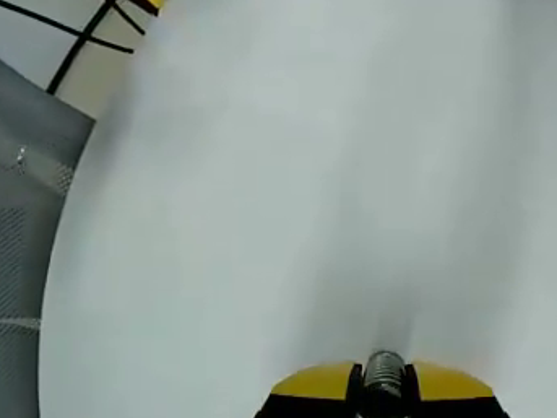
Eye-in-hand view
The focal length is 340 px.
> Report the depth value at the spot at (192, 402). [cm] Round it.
Estimated at 16 centimetres.
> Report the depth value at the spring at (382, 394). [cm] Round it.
Estimated at 9 centimetres.
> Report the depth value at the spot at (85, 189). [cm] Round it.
Estimated at 22 centimetres.
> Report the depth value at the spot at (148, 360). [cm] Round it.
Estimated at 17 centimetres.
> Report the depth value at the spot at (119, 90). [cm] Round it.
Estimated at 24 centimetres.
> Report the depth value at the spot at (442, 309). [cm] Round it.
Estimated at 14 centimetres.
